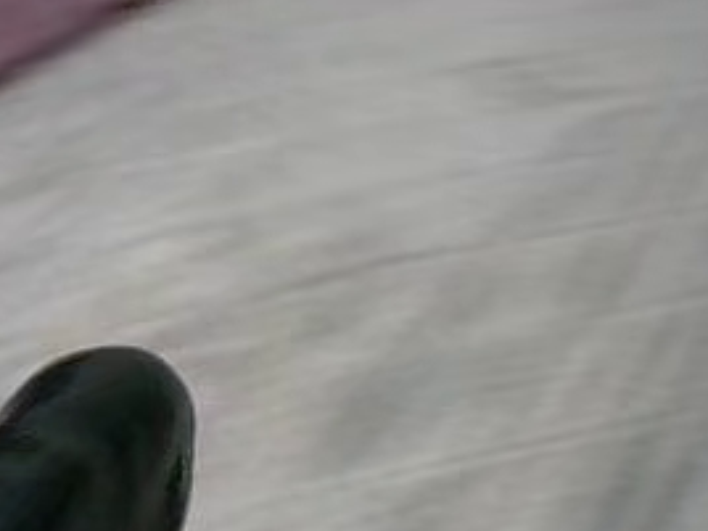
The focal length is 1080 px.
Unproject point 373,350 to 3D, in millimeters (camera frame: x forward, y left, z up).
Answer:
(671, -13, -53)

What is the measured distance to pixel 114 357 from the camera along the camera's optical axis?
10.1 cm

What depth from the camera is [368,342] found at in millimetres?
677

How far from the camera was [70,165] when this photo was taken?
0.904 meters

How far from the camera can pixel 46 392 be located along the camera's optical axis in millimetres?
90

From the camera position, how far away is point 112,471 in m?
0.081

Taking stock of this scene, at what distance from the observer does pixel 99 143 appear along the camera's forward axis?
0.924 meters

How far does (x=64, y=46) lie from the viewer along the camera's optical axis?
1.061 meters

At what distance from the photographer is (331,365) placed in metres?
0.659

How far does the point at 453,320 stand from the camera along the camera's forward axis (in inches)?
27.24
